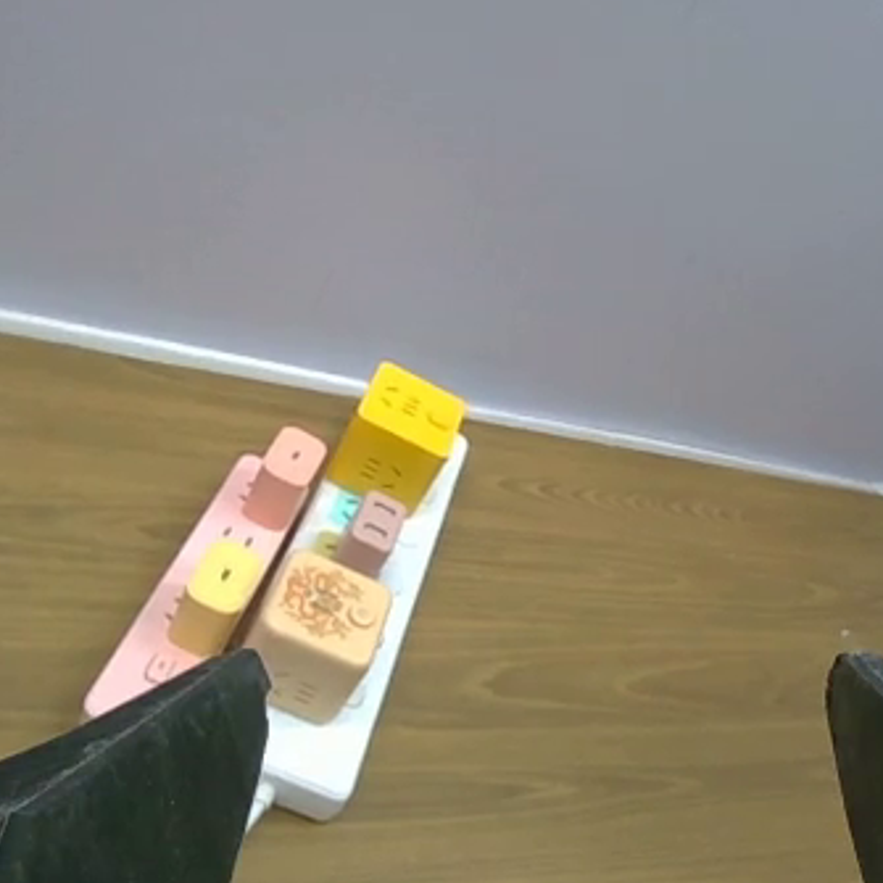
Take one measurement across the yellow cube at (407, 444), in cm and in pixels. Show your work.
Physical span: about 5.6 cm
Endpoints: (355, 418), (442, 462)
Apparent span = sqrt((442 - 355)^2 + (462 - 418)^2) = 97 px
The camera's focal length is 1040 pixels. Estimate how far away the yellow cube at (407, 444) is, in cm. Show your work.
Depth = focal length * physical span / apparent span = 1040 * 5.6 / 97 = 60.0 cm
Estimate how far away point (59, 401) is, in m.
0.601
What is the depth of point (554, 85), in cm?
60.3
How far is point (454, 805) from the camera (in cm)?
57.0
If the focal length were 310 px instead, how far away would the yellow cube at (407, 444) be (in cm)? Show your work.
Depth = focal length * physical span / apparent span = 310 * 5.6 / 97 = 17.9 cm
